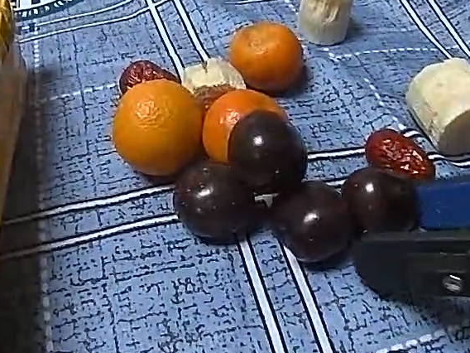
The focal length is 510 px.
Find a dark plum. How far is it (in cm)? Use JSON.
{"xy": [312, 219], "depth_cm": 16.5}
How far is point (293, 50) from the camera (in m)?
0.219
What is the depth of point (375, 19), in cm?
28.0
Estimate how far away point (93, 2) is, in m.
0.294
